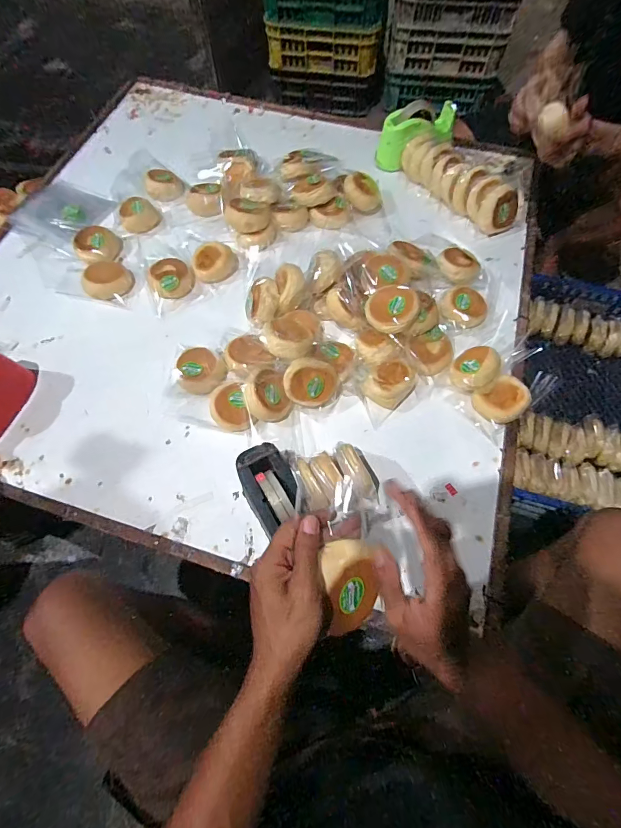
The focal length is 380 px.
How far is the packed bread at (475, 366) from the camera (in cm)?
69.5
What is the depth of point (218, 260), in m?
0.82
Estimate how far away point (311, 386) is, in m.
0.67
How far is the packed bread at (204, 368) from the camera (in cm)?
72.4
